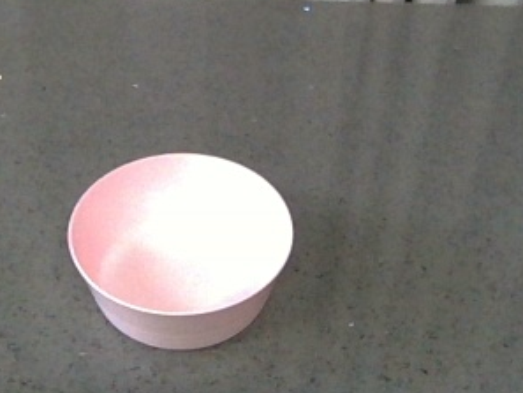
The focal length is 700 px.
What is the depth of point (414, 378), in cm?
33.6
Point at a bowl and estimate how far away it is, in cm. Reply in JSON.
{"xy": [180, 235], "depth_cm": 39.6}
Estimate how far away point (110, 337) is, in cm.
35.5
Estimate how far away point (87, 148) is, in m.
0.49
